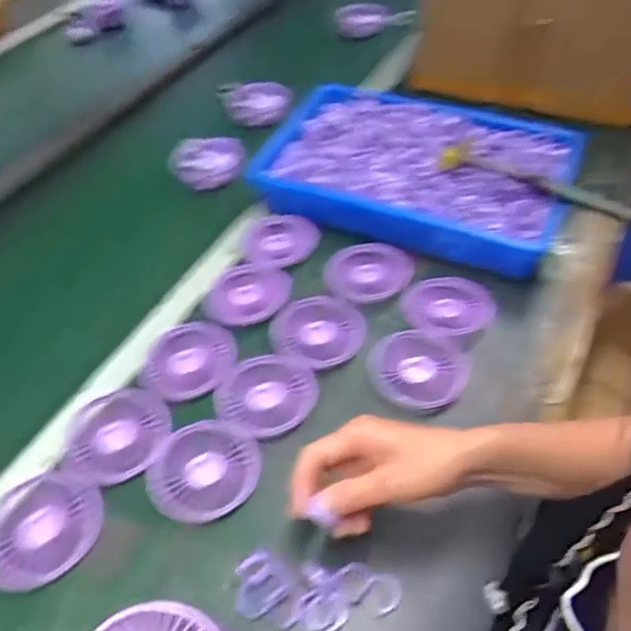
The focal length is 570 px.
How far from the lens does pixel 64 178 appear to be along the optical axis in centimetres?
105.4

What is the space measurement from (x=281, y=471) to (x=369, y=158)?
42.0cm

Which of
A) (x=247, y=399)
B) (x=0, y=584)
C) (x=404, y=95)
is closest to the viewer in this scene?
(x=0, y=584)

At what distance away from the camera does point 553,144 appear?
2.423ft

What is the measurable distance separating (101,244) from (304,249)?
60.1 centimetres

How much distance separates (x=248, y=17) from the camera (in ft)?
5.667

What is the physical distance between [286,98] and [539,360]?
567 mm

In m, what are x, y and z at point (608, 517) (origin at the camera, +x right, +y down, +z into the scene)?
(0.160, 0.110, 0.309)

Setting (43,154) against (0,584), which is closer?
(0,584)

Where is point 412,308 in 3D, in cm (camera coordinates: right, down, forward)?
(10.5, -0.7, 61.5)

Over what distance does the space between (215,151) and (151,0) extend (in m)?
0.660

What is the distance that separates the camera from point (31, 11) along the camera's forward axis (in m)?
1.274

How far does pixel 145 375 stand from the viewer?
0.566 meters

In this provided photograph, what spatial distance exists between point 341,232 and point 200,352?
9.42 inches

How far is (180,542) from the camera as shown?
476mm

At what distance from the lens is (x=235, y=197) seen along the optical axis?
41.93 inches

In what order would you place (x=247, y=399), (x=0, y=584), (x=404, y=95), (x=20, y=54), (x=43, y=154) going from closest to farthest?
(x=0, y=584)
(x=247, y=399)
(x=404, y=95)
(x=43, y=154)
(x=20, y=54)

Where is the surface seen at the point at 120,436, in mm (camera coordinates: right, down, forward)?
(-180, 111, 520)

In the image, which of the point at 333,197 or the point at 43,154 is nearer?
the point at 333,197

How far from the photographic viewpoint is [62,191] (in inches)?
41.66

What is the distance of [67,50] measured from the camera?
1.177 metres

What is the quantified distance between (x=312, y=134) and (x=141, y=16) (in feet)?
2.605

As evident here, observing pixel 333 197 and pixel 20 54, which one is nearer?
pixel 333 197
